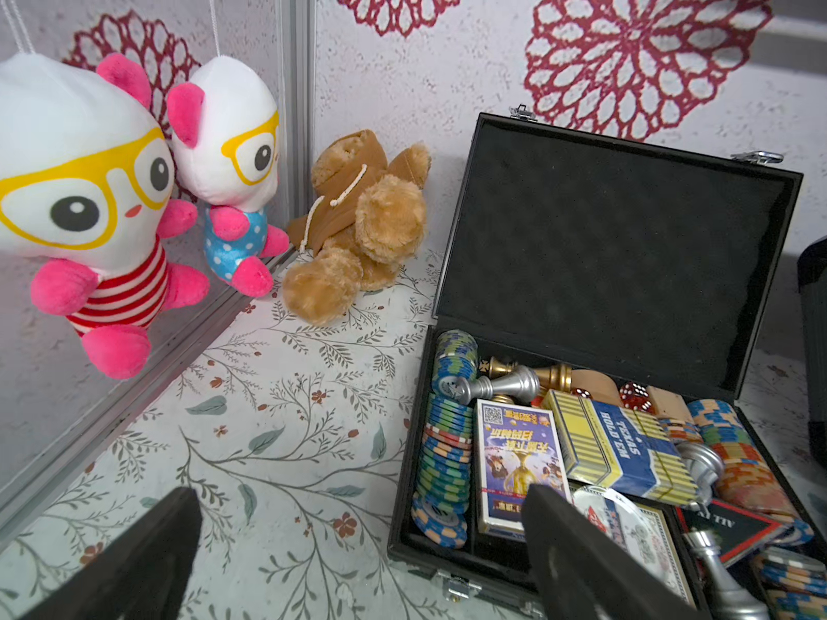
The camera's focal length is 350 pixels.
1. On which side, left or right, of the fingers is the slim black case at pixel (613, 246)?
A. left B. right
B.
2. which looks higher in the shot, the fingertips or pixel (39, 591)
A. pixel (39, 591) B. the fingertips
B.
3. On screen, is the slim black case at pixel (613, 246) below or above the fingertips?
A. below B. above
B.
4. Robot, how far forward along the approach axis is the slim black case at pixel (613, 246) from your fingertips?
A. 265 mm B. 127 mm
A.
